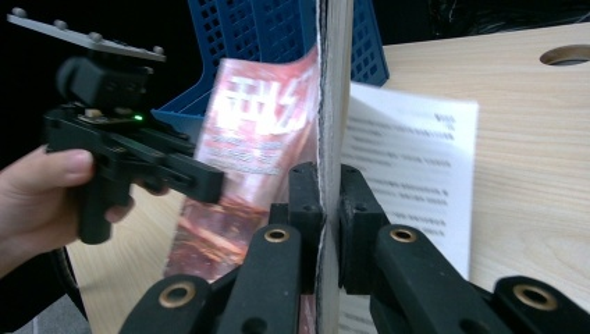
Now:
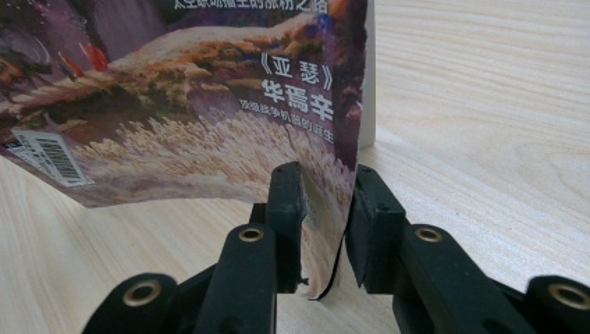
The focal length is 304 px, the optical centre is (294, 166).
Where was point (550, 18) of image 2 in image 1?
[534, 129]
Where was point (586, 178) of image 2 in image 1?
[576, 255]
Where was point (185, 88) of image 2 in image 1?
hidden
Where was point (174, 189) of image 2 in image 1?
hidden
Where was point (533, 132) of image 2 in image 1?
[531, 221]
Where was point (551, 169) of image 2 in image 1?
[548, 249]
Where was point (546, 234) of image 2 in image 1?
hidden
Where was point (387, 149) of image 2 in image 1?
hidden
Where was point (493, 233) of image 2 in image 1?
hidden
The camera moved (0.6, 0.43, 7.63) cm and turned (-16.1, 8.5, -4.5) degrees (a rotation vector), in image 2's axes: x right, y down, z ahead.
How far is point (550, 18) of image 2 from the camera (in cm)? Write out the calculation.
Same point in image 1: (534, 129)
Lens distortion: small
Corrected for the turn = (534, 129) rotated by (16.1, -8.5, 4.5) degrees = (485, 63)
Disparity in x = 485 - 550 = -65 px
Pixels from centre = 485 - 294 = 191 px
Depth = (focal length × move right - pixels from centre × move ahead) / disparity = (304 × 0.6 - 191 × 7.63) / (-65) = (182.4 - 1457.33) / (-65) = -1274.93 / (-65) = 19.6 cm
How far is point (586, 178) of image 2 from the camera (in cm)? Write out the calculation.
Same point in image 1: (576, 255)
Lens distortion: small
Corrected for the turn = (576, 255) rotated by (16.1, -8.5, 4.5) degrees = (488, 179)
Disparity in x = 488 - 586 = -98 px
Pixels from centre = 488 - 294 = 194 px
Depth = (focal length × move right - pixels from centre × move ahead) / disparity = (304 × 0.6 - 194 × 7.63) / (-98) = (182.4 - 1480.22) / (-98) = -1297.82 / (-98) = 13.2 cm
